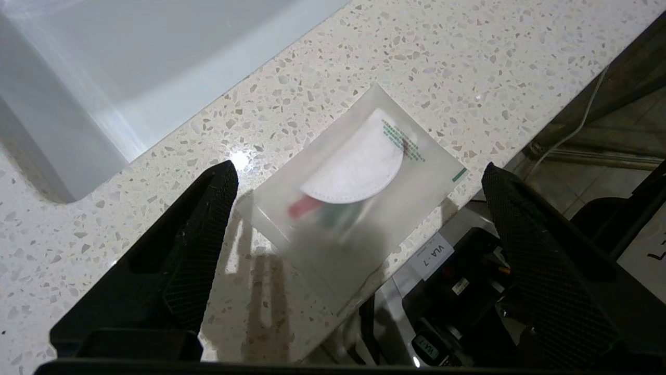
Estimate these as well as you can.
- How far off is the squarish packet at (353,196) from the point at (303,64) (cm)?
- 7.8 centimetres
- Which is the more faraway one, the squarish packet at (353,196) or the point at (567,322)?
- the squarish packet at (353,196)
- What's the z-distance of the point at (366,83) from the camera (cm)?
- 18.6 centimetres
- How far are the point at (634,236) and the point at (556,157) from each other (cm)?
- 93.9 centimetres
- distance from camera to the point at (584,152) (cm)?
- 106.9 centimetres
